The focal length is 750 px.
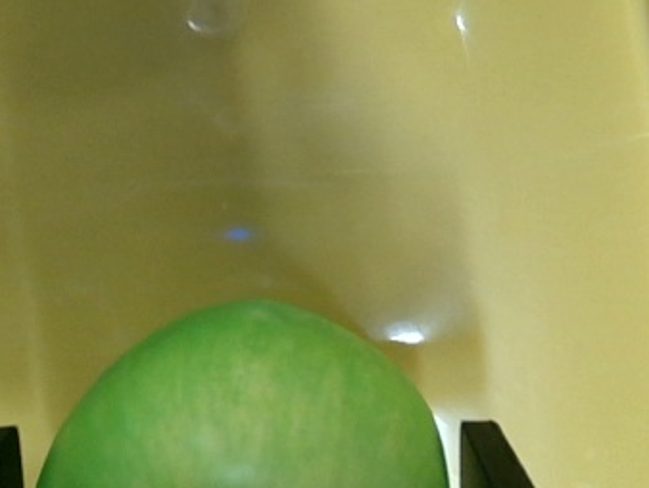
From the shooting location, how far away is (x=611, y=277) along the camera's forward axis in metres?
0.186

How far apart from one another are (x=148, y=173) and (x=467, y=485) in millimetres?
97

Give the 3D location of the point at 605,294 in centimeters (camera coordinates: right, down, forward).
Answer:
(6.8, 1.2, 18.6)

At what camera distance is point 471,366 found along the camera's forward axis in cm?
18.3

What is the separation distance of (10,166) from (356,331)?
0.091m

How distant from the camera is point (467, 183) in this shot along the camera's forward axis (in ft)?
0.598

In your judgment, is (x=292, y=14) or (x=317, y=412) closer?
(x=317, y=412)

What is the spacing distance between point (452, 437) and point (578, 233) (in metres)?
0.058

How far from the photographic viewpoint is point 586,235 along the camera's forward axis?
185 mm

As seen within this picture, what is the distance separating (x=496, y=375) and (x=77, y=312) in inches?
3.96

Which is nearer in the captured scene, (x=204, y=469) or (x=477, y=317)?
(x=204, y=469)

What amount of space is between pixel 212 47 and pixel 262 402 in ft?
0.311

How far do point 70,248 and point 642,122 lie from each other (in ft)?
0.471

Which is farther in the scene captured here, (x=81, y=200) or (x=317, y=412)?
(x=81, y=200)

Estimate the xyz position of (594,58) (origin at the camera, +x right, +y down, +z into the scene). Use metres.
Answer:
(0.067, -0.046, 0.185)

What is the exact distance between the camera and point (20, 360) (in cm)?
17.3

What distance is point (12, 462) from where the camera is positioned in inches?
5.71

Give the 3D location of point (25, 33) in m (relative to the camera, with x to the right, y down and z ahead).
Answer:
(-0.072, -0.050, 0.171)

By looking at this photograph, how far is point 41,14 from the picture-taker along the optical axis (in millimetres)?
172

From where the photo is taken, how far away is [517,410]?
185 mm

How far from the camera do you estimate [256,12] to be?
17.7 centimetres
